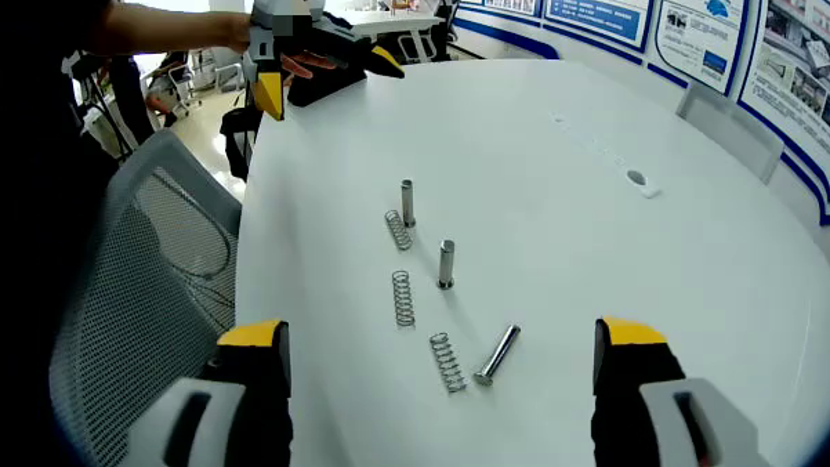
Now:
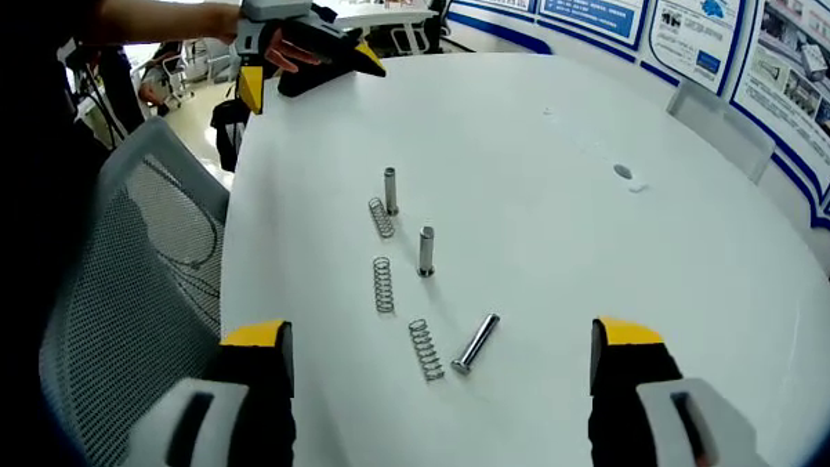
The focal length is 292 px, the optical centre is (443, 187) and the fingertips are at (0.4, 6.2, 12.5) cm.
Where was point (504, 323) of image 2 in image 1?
[525, 334]
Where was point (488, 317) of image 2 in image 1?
[509, 328]
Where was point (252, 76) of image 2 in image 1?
[270, 82]
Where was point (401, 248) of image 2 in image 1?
[419, 260]
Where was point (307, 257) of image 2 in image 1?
[324, 271]
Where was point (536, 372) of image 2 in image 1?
[556, 382]
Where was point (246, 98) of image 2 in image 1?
[264, 104]
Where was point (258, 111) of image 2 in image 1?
[280, 117]
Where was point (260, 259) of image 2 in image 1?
[275, 272]
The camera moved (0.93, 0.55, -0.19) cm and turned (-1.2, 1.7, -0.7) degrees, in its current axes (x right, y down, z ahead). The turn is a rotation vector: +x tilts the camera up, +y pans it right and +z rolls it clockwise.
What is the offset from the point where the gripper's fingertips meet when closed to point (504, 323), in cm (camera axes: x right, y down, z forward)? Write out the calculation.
In image 1: (525, 334)
Lens distortion: too large to triangulate
Estimated depth ≈ 23.3 cm
Right of the camera ≈ 5.4 cm
Down from the camera ≈ 11.9 cm
Offset = (right, down, depth) - fingertips = (5.4, 11.9, 23.3) - (0.4, 6.2, 12.5) = (5.0, 5.7, 10.8) cm
Would closing now pinch that exact spot? no
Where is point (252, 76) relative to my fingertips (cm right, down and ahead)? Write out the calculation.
In image 1: (270, 82)
Lens distortion: too large to triangulate
Estimated depth ≈ 20.2 cm
Right of the camera ≈ -16.7 cm
Down from the camera ≈ -9.7 cm
Offset = (right, down, depth) - fingertips = (-16.7, -9.7, 20.2) - (0.4, 6.2, 12.5) = (-17.1, -15.9, 7.7) cm
Would closing now pinch that exact spot? no
